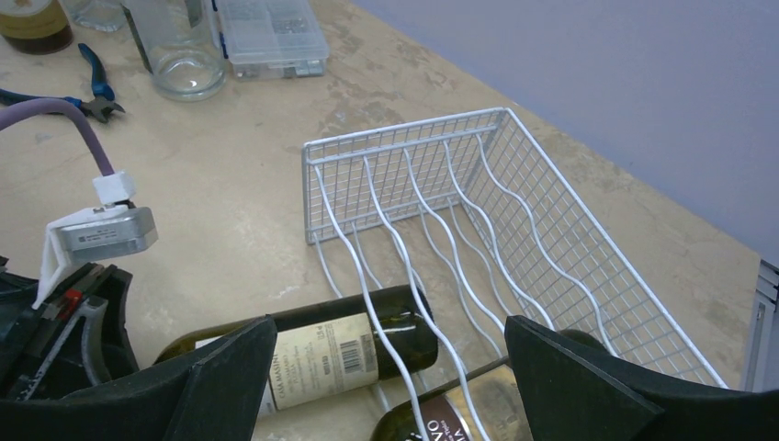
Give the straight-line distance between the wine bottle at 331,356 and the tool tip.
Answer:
Approximately 17.0 centimetres.
